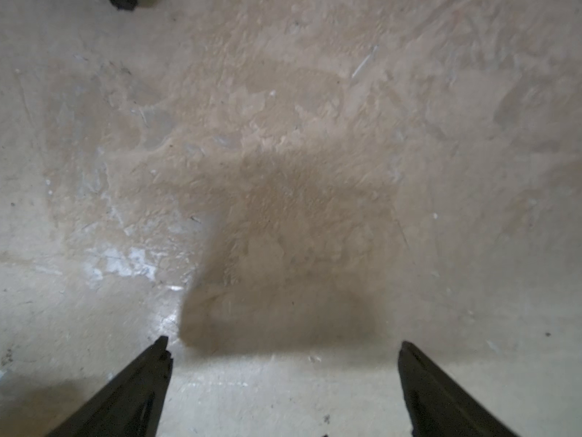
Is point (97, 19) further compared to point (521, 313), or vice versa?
point (521, 313)

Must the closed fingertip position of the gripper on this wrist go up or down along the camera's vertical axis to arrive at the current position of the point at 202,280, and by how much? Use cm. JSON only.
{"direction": "up", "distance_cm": 2.6}

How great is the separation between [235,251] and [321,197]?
0.136 ft

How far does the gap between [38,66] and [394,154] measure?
140mm

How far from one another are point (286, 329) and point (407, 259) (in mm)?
60

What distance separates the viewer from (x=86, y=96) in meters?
0.089

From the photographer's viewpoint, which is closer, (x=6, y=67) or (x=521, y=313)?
(x=6, y=67)

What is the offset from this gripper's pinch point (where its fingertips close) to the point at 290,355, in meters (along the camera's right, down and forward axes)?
(0.004, 0.007, 0.015)

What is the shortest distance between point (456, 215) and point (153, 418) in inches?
5.47

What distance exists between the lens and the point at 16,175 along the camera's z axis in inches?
3.59

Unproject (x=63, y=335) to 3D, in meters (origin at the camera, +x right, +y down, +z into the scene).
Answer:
(-0.098, 0.047, 0.101)

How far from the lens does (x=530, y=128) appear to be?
0.105 m

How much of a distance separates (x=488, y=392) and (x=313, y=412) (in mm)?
83

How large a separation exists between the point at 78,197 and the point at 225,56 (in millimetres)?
78

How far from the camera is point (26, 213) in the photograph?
0.093 m

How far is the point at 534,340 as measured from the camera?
0.119 metres

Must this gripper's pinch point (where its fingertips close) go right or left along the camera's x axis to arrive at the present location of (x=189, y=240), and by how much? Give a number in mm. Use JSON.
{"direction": "left", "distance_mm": 38}

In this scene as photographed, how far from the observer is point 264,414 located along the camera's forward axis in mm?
114

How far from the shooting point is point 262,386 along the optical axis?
11.2cm

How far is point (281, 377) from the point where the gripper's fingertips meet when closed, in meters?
0.024

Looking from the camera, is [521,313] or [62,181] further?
[521,313]

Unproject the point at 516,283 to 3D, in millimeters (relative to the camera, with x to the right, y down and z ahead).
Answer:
(100, 27, 114)

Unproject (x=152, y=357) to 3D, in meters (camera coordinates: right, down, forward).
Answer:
(-0.050, 0.046, 0.085)

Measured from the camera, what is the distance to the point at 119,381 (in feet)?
0.234

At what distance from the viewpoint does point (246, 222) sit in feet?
0.331
